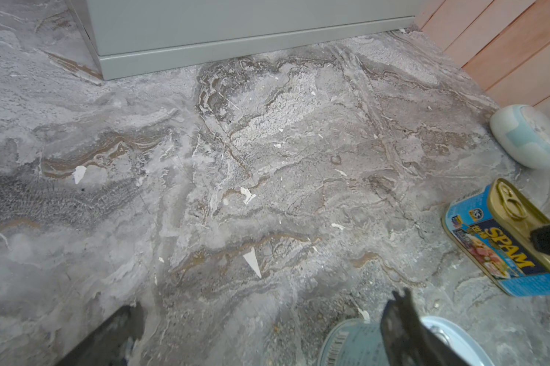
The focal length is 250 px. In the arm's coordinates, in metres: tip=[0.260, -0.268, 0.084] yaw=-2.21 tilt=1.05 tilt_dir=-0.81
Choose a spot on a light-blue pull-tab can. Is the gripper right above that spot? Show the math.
Light-blue pull-tab can: at (347, 352)
Where the gripper would land: (220, 327)
Error right in the image ~ 0.070 m
Error up in the image ~ -0.013 m
Image right, in the arm's axes = (cos(yaw), sin(yaw)) = (cos(-2.21), sin(-2.21)) = (-0.597, -0.803)
Image up, in the arm's axes = (-sin(yaw), cos(yaw)) = (0.803, -0.597)
Move = error right * image right + error up * image up = 0.070 * (-0.597, -0.803) + (-0.013) * (0.803, -0.597) = (-0.052, -0.048) m
New position = tip + move = (0.260, -0.268) + (-0.052, -0.048) = (0.208, -0.316) m
Distance to move = sqrt((-0.052)**2 + (-0.048)**2) = 0.071 m
Lined up (within 0.02 m)? 0.071 >= 0.02, so no
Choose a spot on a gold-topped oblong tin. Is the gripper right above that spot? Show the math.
Gold-topped oblong tin: at (509, 241)
Where the gripper would land: (220, 327)
Error right in the image ~ 0.242 m
Error up in the image ~ 0.059 m
Image right, in the arm's axes = (cos(yaw), sin(yaw)) = (cos(-2.21), sin(-2.21)) = (-0.597, -0.803)
Image up, in the arm's axes = (-sin(yaw), cos(yaw)) = (0.803, -0.597)
Move = error right * image right + error up * image up = 0.242 * (-0.597, -0.803) + 0.059 * (0.803, -0.597) = (-0.097, -0.230) m
New position = tip + move = (0.260, -0.268) + (-0.097, -0.230) = (0.163, -0.498) m
Distance to move = sqrt((-0.097)**2 + (-0.230)**2) = 0.250 m
Lined up (within 0.02 m)? 0.250 >= 0.02, so no
